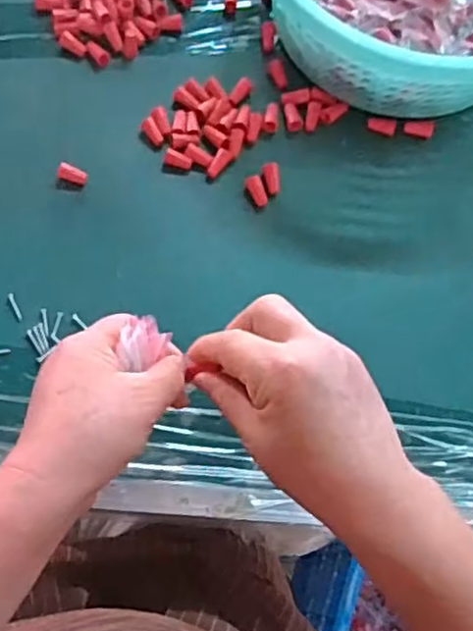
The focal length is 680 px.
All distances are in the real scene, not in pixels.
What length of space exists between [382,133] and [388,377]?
0.679 ft

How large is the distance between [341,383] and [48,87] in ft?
1.25

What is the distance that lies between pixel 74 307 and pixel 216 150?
17.0 cm

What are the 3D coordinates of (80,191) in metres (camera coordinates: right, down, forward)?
(-0.125, -0.096, 0.540)

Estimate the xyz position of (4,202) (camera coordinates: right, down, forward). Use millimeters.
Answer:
(-183, -87, 527)

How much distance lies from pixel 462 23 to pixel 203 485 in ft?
1.43

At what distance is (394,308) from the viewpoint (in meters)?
0.54

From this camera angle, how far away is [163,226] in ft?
1.78

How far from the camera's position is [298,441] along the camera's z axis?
0.33 metres

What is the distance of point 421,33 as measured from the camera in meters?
0.57

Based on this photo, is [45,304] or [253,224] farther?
[253,224]

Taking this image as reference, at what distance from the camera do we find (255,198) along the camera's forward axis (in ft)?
1.81

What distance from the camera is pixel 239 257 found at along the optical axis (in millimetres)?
542

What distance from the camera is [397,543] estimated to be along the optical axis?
32.2 cm

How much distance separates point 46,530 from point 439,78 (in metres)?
0.43

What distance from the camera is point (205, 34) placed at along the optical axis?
606mm

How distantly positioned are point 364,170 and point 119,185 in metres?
0.20

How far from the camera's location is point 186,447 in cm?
47.1

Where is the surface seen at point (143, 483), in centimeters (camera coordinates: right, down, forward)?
(-6.5, 11.7, 45.9)
